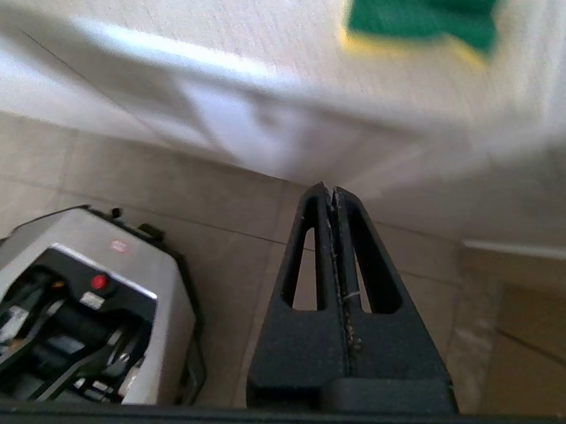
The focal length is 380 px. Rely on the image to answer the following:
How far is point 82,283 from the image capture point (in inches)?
32.35

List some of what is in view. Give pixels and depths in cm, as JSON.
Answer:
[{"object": "tiled floor", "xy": [4, 171], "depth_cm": 103.3}, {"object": "sponge", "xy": [422, 24], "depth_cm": 25.3}]

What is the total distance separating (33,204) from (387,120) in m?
1.065

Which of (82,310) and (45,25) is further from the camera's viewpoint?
(82,310)

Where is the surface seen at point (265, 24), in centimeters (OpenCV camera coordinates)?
(-1.2, -12.5, 25.3)

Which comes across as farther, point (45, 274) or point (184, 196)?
point (184, 196)

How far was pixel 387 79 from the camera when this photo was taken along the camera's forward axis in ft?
0.830

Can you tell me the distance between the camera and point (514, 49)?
0.250 meters

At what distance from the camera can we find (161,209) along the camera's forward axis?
104.9 centimetres

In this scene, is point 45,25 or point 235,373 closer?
point 45,25

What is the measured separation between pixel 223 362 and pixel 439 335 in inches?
23.95

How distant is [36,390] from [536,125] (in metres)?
0.868

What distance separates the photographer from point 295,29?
0.253 meters

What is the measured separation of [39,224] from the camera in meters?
0.828

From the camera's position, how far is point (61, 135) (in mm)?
1047

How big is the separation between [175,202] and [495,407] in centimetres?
102.9

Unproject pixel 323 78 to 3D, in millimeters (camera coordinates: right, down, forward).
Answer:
(27, -89, 252)

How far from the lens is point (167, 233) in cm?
104.1
